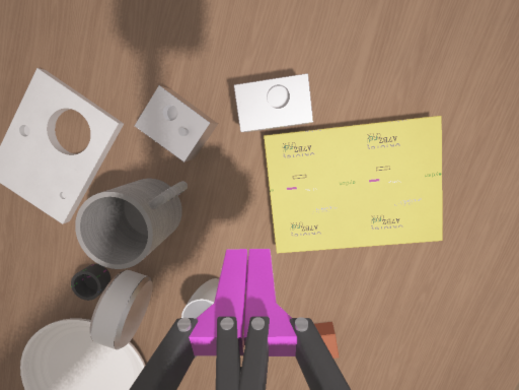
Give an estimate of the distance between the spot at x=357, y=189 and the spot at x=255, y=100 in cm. approx. 14.4 cm
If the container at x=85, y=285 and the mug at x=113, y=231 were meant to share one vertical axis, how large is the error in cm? approx. 12.3 cm
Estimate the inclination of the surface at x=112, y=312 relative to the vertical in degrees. approx. 63 deg
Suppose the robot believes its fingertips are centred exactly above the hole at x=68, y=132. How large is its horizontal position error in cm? approx. 24.3 cm
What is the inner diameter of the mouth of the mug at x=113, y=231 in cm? approx. 6.8 cm
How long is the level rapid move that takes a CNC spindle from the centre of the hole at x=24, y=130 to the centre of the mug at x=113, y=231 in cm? approx. 17.1 cm
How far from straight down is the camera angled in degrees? approx. 12 deg
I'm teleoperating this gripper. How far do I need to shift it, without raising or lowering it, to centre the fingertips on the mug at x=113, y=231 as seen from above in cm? approx. 15.4 cm
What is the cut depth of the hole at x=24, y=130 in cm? approx. 0.7 cm
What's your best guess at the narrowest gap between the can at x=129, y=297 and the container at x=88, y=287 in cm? approx. 2.2 cm
